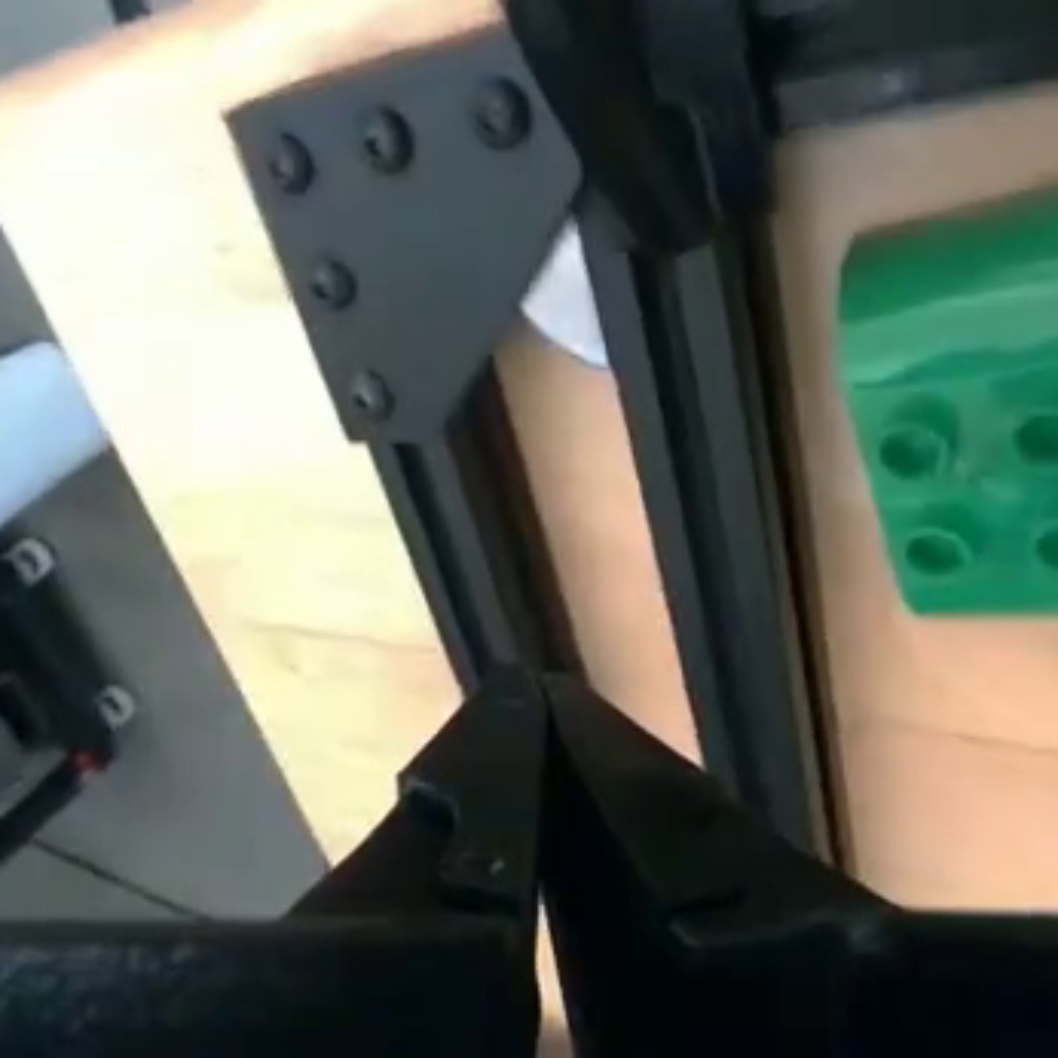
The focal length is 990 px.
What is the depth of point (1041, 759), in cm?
17.5
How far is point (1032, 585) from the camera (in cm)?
13.7
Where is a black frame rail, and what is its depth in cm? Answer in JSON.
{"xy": [597, 111], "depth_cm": 12.5}
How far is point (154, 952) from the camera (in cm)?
3.5
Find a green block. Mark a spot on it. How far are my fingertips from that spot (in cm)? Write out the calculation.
Where the fingertips would meet: at (537, 732), depth: about 11.0 cm
Green block: at (976, 288), depth: about 12.4 cm
Ahead = object depth - fingertip depth = 12.4 - 11.0 = 1.4 cm
Right of the fingertips: about 5.7 cm
Down from the fingertips: about -5.3 cm
Straight-line distance = sqrt(ahead^2 + right^2 + down^2) = sqrt(1.4^2 + 5.7^2 + (-5.3)^2) = 7.9 cm
